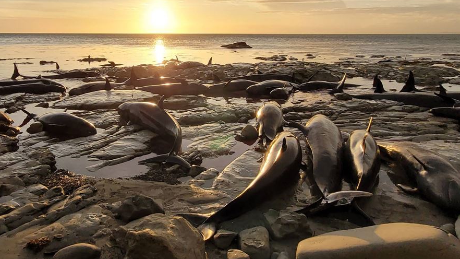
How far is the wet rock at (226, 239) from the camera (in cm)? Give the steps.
Endpoints: (230, 231), (217, 248)
Physical size ≈ 25.8 cm
Apparent size = sqrt((230 - 217)^2 + (248 - 231)^2) = 21 px
Focal length ≈ 320 px
Depth = focal length * physical size / apparent size = 320 * 25.8 / 21 = 393.1 cm
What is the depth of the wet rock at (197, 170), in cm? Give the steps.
Endpoints: (189, 175), (204, 167)
Physical size ≈ 33.0 cm
Apparent size = sqrt((204 - 189)^2 + (175 - 167)^2) = 17 px
Depth = focal length * physical size / apparent size = 320 * 33.0 / 17 = 621.2 cm
